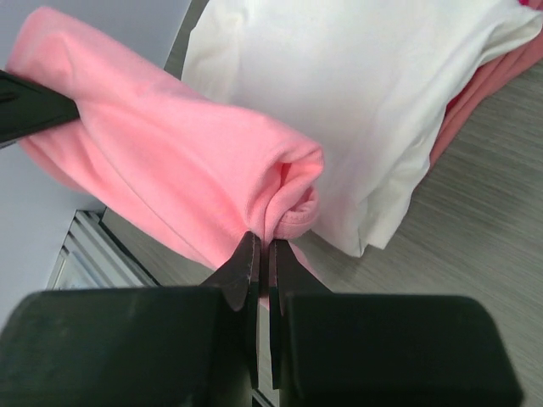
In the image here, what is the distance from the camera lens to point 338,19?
10.30 inches

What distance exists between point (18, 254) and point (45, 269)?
6.0 cm

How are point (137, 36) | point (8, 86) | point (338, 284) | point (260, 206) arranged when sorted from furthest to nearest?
point (137, 36) → point (338, 284) → point (8, 86) → point (260, 206)

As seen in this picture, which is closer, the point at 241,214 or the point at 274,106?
the point at 241,214

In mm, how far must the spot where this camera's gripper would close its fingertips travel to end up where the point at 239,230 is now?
17

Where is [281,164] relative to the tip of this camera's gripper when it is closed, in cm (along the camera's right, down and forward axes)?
(0.6, -3.4, -0.7)

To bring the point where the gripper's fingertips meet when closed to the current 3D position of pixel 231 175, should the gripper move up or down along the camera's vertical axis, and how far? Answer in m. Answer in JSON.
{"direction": "up", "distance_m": 0.031}

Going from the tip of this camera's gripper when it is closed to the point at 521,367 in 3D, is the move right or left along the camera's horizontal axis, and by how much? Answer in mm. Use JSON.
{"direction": "right", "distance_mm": 26}

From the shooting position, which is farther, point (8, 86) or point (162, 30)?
point (162, 30)

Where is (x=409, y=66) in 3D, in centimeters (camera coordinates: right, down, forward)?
(9.3, -9.3, 22.5)

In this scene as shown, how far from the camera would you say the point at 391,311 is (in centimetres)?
3.4

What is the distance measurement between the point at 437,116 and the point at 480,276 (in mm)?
133

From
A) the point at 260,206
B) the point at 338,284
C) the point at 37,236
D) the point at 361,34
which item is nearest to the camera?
the point at 260,206

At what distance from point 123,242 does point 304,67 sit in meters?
0.373

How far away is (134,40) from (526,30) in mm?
469

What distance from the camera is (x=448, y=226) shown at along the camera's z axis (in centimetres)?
27.4

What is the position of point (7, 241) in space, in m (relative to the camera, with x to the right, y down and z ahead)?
(-0.406, 0.058, 0.503)

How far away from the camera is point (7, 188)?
1.520 feet

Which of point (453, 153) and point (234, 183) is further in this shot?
point (453, 153)

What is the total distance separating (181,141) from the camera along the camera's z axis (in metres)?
0.171

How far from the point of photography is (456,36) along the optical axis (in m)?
0.212

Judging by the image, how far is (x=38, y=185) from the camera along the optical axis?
0.493 metres

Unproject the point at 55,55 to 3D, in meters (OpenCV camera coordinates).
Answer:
(-0.134, -0.091, 0.203)

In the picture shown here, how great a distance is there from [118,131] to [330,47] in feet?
0.572

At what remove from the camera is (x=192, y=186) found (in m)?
0.170

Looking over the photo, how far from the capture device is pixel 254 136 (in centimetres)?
14.7

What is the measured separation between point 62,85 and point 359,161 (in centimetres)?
20.7
